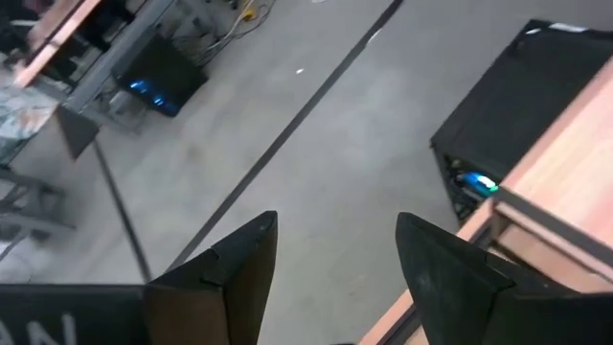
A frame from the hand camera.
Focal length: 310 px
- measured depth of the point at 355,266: 1.38 m.
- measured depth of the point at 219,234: 1.86 m.
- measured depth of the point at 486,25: 1.54 m.
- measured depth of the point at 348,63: 1.90 m.
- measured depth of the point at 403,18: 1.83 m.
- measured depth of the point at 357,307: 1.31 m.
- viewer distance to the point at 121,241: 2.31 m.
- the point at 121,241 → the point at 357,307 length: 1.90 m.
